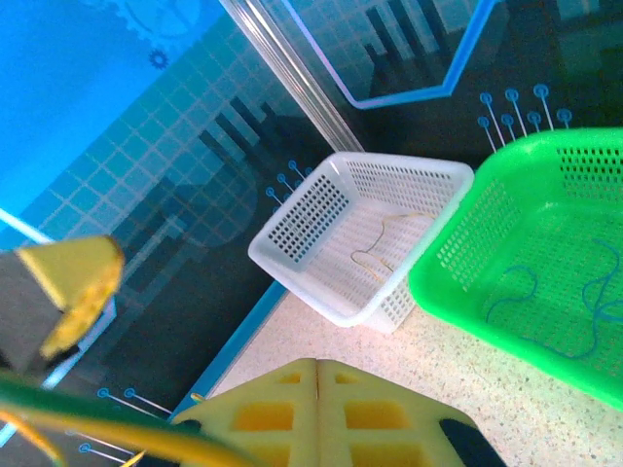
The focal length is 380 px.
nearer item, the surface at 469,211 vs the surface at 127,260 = the surface at 469,211
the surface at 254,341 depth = 69.3 cm
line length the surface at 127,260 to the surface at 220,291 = 18.0 cm
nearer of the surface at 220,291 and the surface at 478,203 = the surface at 478,203
